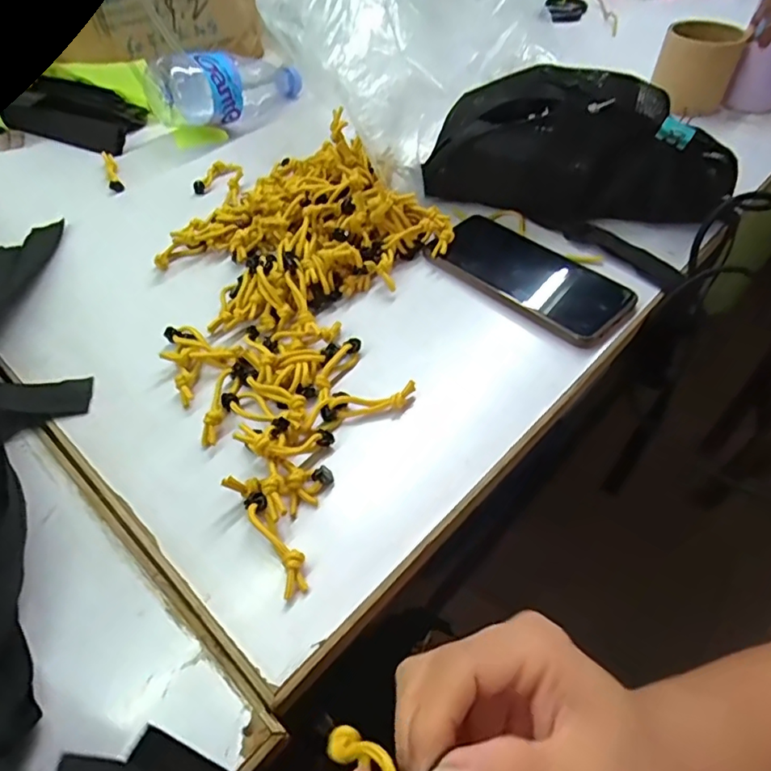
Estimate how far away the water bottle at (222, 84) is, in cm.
61.3
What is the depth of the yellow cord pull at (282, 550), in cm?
28.6
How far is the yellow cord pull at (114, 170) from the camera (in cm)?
54.2
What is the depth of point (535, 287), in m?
0.430
